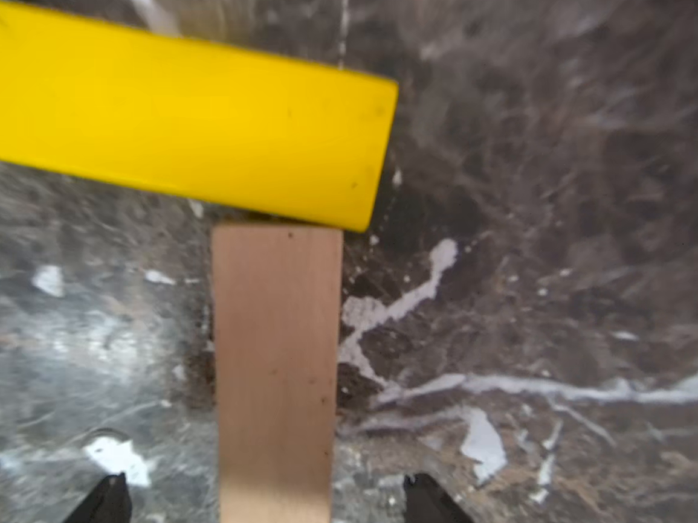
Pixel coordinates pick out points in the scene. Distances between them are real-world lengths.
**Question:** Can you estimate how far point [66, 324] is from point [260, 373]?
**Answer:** 5.6 cm

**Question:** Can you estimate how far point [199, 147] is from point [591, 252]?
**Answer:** 10.3 cm

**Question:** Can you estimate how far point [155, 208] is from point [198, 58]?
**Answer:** 3.7 cm

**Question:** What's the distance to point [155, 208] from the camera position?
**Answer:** 9.7 cm

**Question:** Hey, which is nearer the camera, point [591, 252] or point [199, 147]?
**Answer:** Point [199, 147]

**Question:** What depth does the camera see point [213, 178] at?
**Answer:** 8.4 cm

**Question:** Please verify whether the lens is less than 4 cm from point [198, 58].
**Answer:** No

